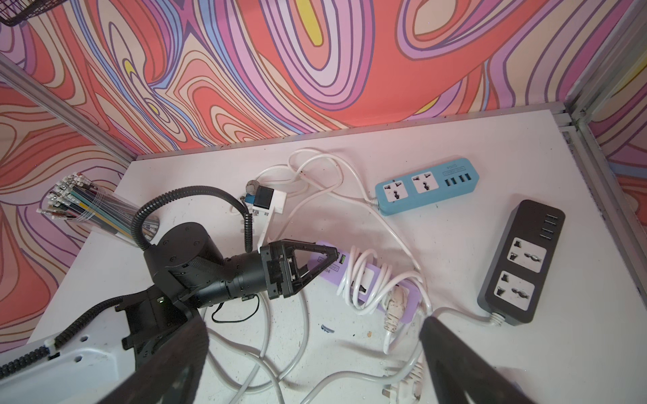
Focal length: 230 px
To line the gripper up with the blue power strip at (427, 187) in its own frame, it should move 7.7 inches to the right and 2.6 inches down.
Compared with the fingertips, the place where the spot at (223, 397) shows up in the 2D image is lower.
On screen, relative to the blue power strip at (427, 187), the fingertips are lower.
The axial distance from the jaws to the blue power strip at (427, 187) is 11.7 inches.
